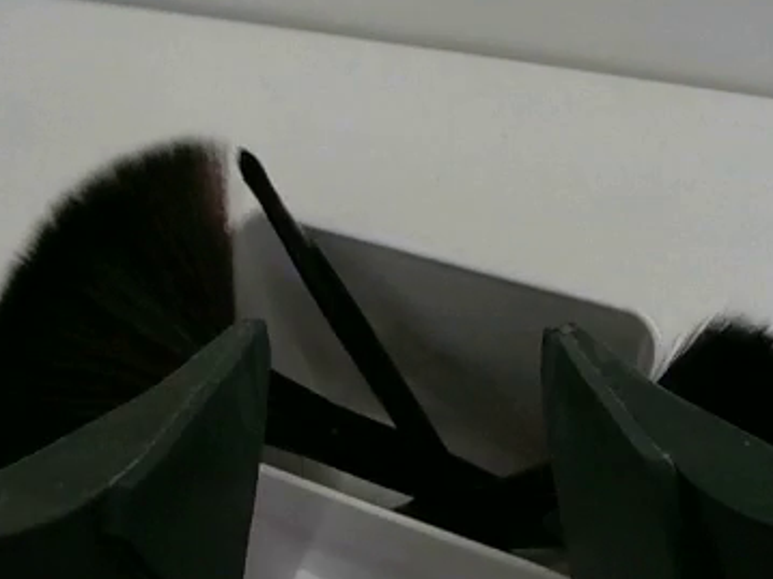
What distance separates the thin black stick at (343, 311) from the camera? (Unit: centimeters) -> 18 cm
